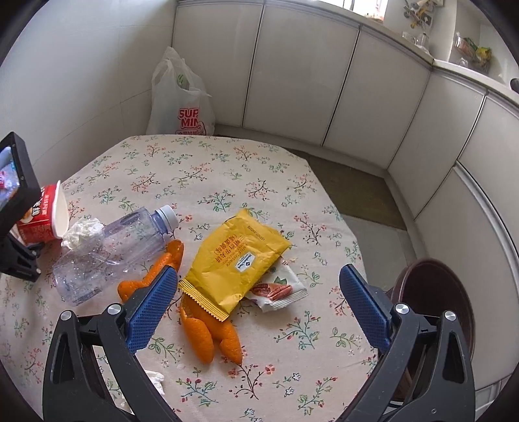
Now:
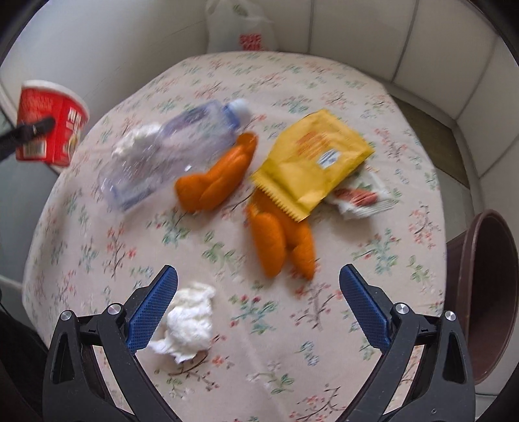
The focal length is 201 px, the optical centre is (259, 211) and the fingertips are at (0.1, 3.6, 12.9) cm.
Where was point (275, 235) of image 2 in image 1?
[203, 334]
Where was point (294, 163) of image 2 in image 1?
[214, 271]
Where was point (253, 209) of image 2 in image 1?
[183, 312]
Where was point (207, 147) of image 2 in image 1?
[141, 251]
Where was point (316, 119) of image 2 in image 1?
[234, 224]
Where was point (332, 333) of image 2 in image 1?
[269, 399]
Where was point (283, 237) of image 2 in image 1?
[210, 335]
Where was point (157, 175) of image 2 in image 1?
[102, 274]
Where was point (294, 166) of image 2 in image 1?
[214, 273]
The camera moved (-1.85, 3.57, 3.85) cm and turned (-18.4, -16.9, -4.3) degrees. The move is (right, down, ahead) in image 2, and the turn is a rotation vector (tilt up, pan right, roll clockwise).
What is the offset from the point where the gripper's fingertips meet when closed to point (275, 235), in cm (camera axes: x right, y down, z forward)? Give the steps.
Same point in image 1: (203, 334)
Lens distortion: too large to triangulate
Depth ≈ 15.1 cm
Right of the camera = (x - centre x) × depth / focal length = (275 - 259) × 15.1 / 201 = 1.2 cm
Down from the camera = (y - centre y) × depth / focal length = (235 - 211) × 15.1 / 201 = 1.8 cm
From the fingertips = (right, down, depth) - fingertips = (1.2, 1.8, 15.1) - (0.1, 3.6, 12.9) = (1.1, -1.8, 2.2) cm
Between the fingers? no
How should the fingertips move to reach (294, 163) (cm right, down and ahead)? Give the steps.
Same point in image 1: (214, 271)
Lens distortion: too large to triangulate
Depth ≈ 17.2 cm
Right of the camera ≈ 3.0 cm
Down from the camera ≈ -4.3 cm
From the fingertips = (right, down, depth) - fingertips = (3.0, -4.3, 17.2) - (0.1, 3.6, 12.9) = (2.9, -7.9, 4.3) cm
Between the fingers? no
